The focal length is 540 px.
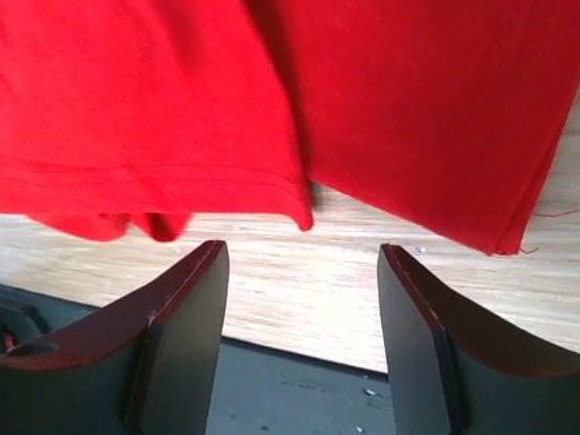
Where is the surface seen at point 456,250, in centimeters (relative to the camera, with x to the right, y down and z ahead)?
(5.0, 1.0, 16.2)

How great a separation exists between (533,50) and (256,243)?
0.441 feet

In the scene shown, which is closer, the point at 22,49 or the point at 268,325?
the point at 22,49

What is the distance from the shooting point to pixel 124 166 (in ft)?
0.65

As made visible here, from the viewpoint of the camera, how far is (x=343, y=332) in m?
0.22

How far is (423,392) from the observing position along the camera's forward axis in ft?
0.30

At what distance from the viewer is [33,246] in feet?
1.23

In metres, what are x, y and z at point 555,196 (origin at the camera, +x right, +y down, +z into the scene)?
(0.067, -0.005, 0.133)

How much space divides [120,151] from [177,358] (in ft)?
0.37

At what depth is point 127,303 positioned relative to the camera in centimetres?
10.1

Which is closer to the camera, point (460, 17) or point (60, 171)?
point (460, 17)

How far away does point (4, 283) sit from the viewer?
46.8cm

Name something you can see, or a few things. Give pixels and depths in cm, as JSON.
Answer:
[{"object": "hem", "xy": [239, 191], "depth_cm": 18.9}]

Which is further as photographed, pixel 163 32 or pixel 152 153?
pixel 152 153

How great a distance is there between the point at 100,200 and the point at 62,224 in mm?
63

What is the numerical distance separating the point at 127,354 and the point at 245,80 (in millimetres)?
98

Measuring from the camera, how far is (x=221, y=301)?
14.1cm

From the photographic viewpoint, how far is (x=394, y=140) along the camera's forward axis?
14.6 centimetres
